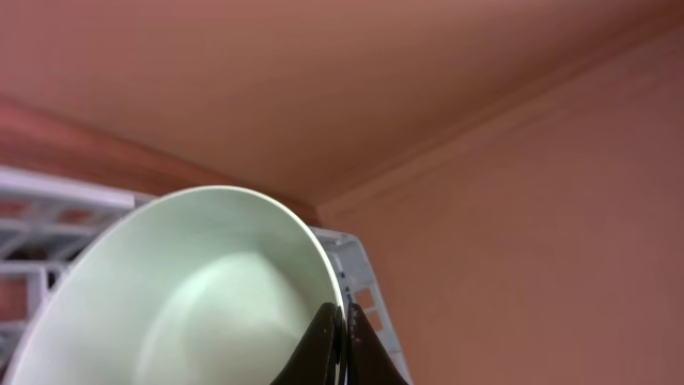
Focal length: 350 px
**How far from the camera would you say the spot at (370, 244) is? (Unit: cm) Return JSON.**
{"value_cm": 59.4}

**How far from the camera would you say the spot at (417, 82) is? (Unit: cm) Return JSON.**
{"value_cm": 42.5}

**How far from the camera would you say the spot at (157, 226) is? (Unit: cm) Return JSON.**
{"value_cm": 12.4}

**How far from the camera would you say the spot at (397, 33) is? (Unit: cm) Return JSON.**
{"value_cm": 33.9}

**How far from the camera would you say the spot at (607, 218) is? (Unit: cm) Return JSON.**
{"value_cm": 45.7}

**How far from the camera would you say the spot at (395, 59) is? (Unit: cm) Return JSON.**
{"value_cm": 37.1}

